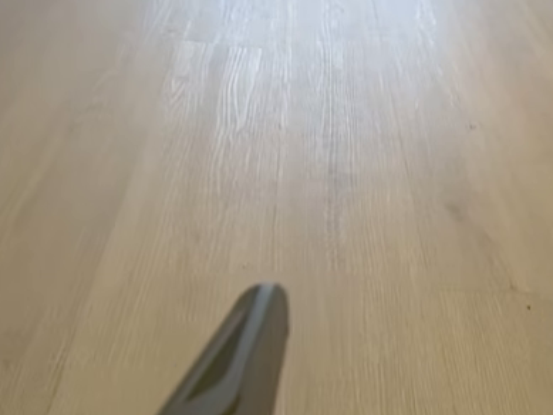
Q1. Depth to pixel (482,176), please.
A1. 39.6 inches

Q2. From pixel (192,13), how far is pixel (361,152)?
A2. 21.8 inches

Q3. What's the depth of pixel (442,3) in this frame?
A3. 61.9 inches

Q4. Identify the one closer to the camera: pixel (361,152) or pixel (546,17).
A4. pixel (361,152)

